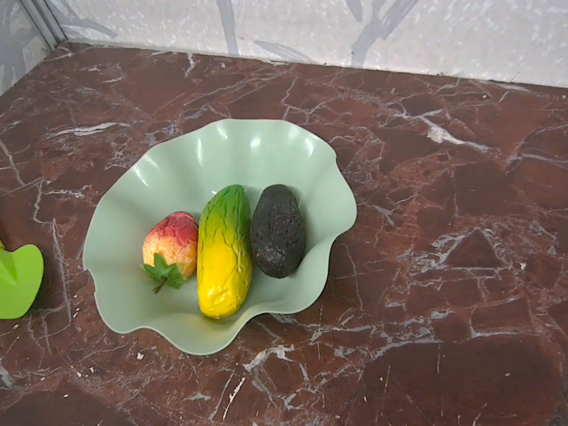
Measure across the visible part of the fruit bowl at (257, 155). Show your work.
Real size ≈ 21.4 cm
Edge pixels: (95, 293), (340, 173)
Size in pixels = √((340 − 95)² + (293 − 173)²) = 273 px
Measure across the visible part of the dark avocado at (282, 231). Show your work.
Real size ≈ 4.5 cm
Edge pixels: (250, 231), (305, 231)
Size in pixels = 305 − 250 = 55 px
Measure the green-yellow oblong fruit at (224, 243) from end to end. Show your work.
Real size ≈ 11.6 cm
Edge pixels: (224, 188), (224, 317)
Size in pixels = 317 − 188 = 129 px
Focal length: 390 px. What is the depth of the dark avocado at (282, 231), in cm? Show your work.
Distance from the camera = focal length × real size ÷ size in pixels = 390 × 4.5 ÷ 55 = 31.9 cm
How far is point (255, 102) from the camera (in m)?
0.509
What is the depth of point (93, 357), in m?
0.338
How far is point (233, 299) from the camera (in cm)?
31.2
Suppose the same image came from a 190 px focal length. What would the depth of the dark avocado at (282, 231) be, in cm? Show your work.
Distance from the camera = focal length × real size ÷ size in pixels = 190 × 4.5 ÷ 55 = 15.5 cm
